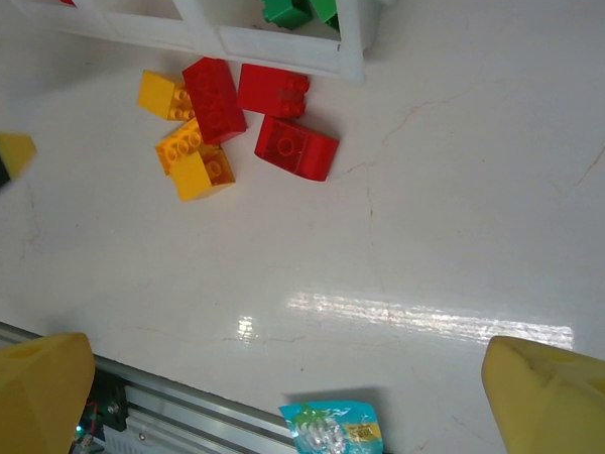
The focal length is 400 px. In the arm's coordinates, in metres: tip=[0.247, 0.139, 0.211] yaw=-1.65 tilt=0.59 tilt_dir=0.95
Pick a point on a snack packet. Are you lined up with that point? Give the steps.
Snack packet: pixel (337, 426)
Spot straight below the gripper: (435, 218)
Error right in the image ≈ -0.061 m
Error up in the image ≈ -0.175 m
Image right, in the arm's axes = (cos(yaw), sin(yaw)) = (cos(-1.65), sin(-1.65)) = (-0.079, -0.997)
Image up, in the arm's axes = (-sin(yaw), cos(yaw)) = (0.997, -0.079)
Move = error right × image right + error up × image up = -0.061 × (-0.079, -0.997) + (-0.175) × (0.997, -0.079) = (-0.170, 0.075) m
New position = tip + move = (0.247, 0.139) + (-0.170, 0.075) = (0.077, 0.214) m
Distance to move = √((-0.170)² + 0.075²) = 0.186 m
Lined up (within 0.02 m)? 0.186 ≥ 0.02, so no
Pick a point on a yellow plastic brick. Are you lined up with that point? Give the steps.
Yellow plastic brick: pixel (164, 96)
Spot straight below the gripper: (435, 218)
Error right in the image ≈ -0.212 m
Error up in the image ≈ 0.085 m
Image right, in the arm's axes = (cos(yaw), sin(yaw)) = (cos(-1.65), sin(-1.65)) = (-0.079, -0.997)
Image up, in the arm's axes = (-sin(yaw), cos(yaw)) = (0.997, -0.079)
Move = error right × image right + error up × image up = -0.212 × (-0.079, -0.997) + 0.085 × (0.997, -0.079) = (0.101, 0.205) m
New position = tip + move = (0.247, 0.139) + (0.101, 0.205) = (0.348, 0.344) m
Distance to move = √(0.101² + 0.205²) = 0.229 m
Lined up (within 0.02 m)? 0.229 ≥ 0.02, so no
